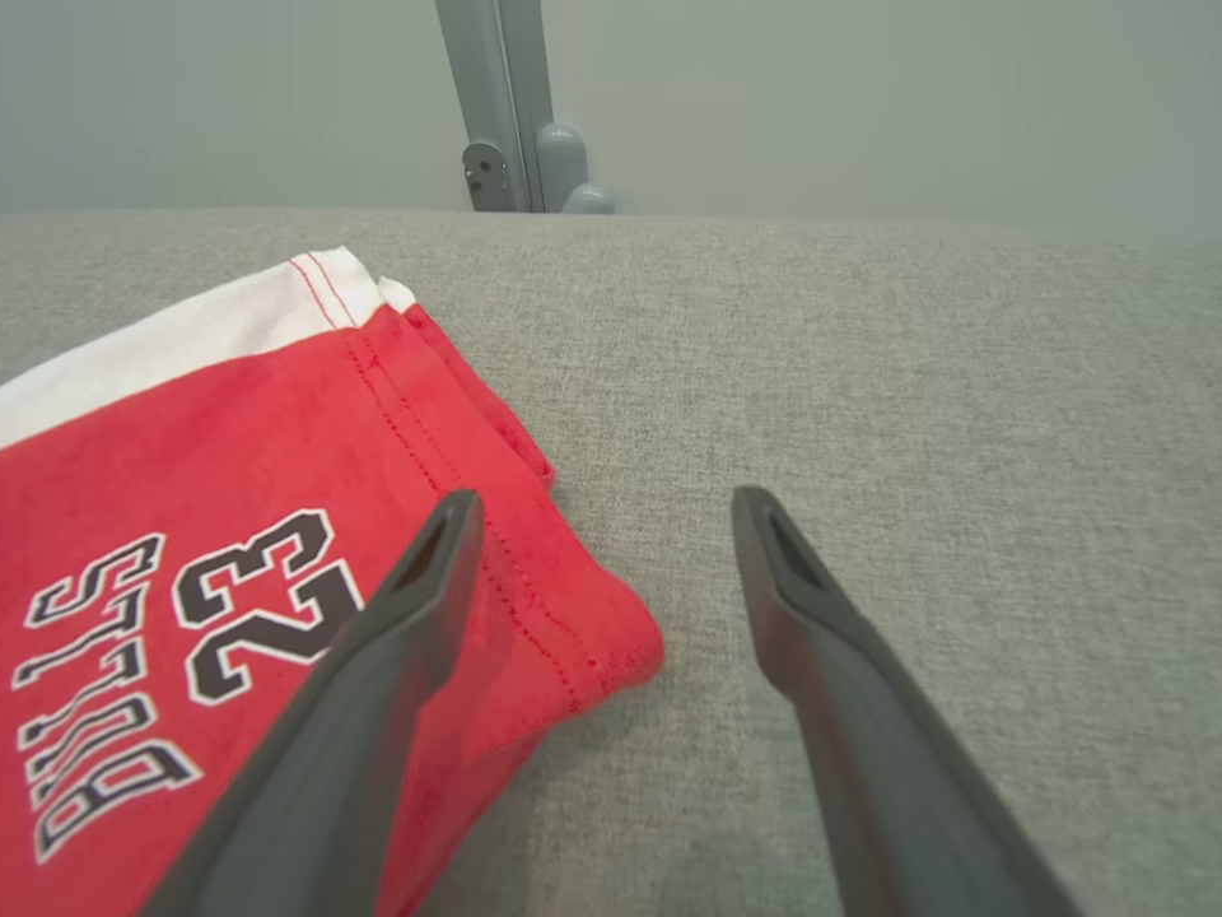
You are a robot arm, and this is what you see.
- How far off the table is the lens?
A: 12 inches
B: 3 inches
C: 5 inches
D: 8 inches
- C
